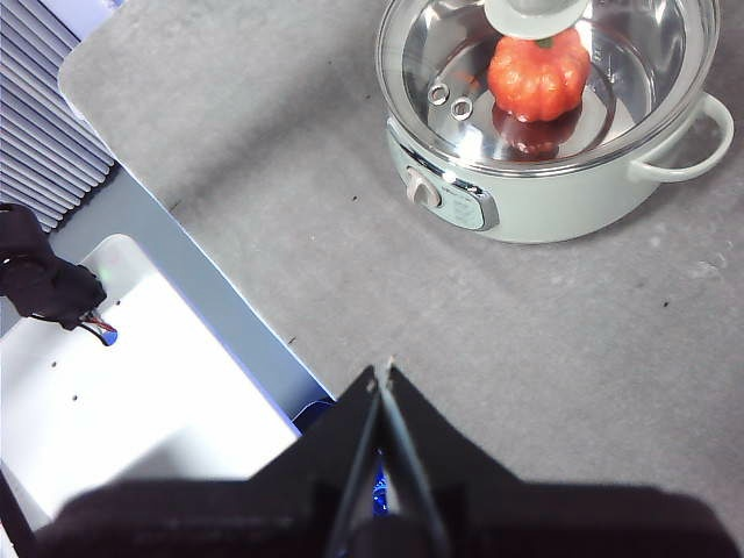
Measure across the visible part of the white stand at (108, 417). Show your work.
Real size ≈ 25.0 cm
Edges: (17, 497), (208, 331)
Size in pixels = sqrt((208 - 17)^2 + (497 - 331)^2) = 253 px
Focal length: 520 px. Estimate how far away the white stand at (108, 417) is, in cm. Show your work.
Depth = focal length * real size / size in pixels = 520 * 25.0 / 253 = 51.4 cm
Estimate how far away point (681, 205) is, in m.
0.454
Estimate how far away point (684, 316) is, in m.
0.424
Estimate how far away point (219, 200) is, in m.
0.581
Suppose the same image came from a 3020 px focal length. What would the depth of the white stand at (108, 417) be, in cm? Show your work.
Depth = focal length * real size / size in pixels = 3020 * 25.0 / 253 = 298.4 cm
